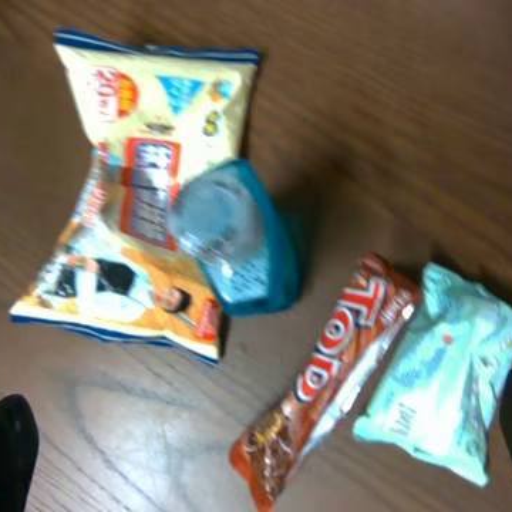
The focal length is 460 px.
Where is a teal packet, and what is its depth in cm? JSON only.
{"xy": [467, 336], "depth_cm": 27.2}
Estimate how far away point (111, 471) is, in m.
0.329
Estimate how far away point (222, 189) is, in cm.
16.8
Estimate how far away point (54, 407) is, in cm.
33.9
